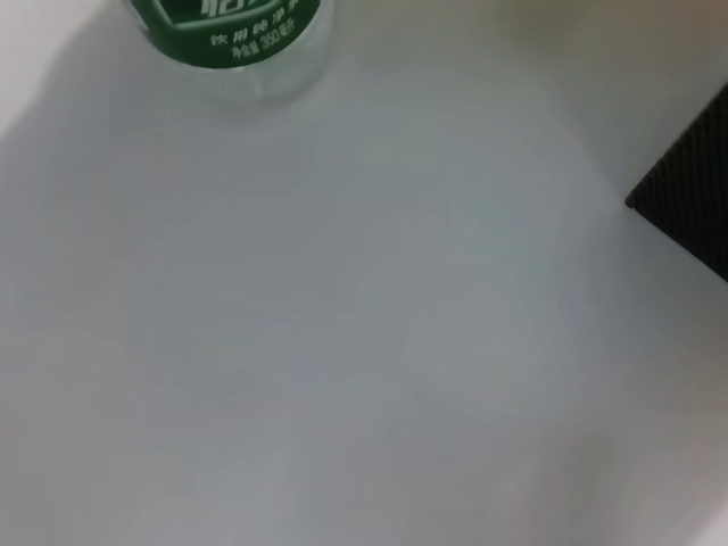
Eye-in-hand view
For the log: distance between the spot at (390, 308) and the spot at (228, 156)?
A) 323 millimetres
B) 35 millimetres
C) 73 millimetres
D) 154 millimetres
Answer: C
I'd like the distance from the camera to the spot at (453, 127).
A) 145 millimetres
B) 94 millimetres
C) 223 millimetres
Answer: C
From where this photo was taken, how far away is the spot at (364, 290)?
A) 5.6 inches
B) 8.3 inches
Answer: B
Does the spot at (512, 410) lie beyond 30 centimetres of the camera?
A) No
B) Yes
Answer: A
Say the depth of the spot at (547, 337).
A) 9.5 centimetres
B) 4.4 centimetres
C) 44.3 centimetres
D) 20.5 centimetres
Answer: D
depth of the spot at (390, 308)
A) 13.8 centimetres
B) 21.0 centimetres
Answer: B
